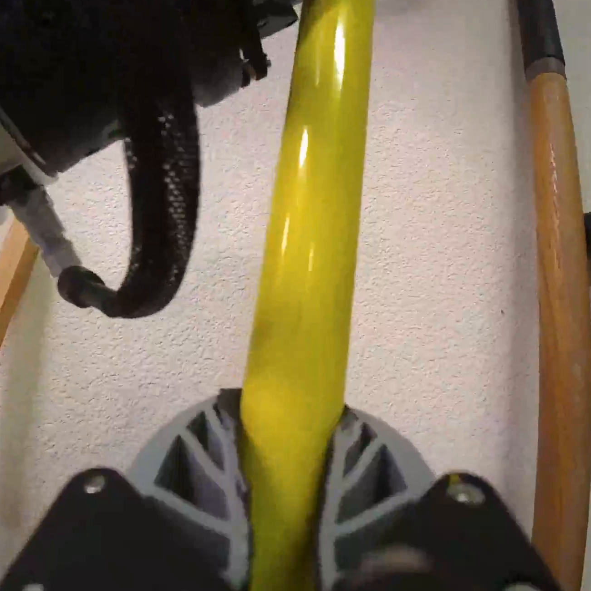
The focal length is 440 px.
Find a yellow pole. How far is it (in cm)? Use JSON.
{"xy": [297, 362], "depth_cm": 10.4}
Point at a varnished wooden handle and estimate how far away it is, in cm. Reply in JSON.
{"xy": [17, 255], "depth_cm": 32.8}
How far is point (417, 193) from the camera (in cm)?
37.3
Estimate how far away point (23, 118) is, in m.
0.112
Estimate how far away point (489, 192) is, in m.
0.374
